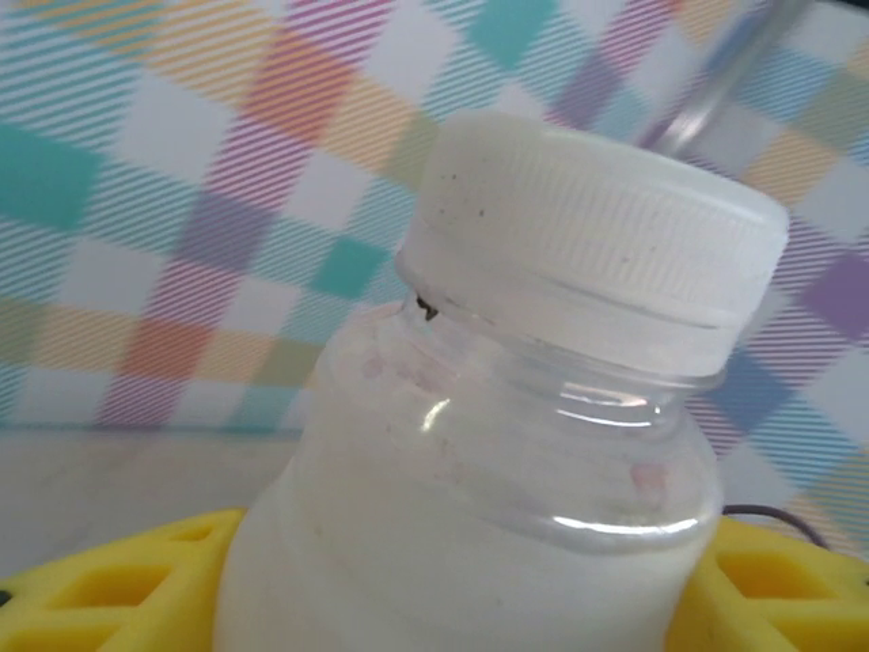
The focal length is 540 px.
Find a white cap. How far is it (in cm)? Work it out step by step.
Location: (611, 251)
Opposite edges: (562, 347), (623, 146)
Apparent span = sqrt((623 - 562)**2 + (347 - 146)**2) = 210 px
True span ~ 2.5 cm
Distance from the camera = focal length * true span / apparent span = 540 * 2.5 / 210 = 6.4 cm
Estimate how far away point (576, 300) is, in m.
0.065
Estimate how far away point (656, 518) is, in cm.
6.2
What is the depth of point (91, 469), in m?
0.603
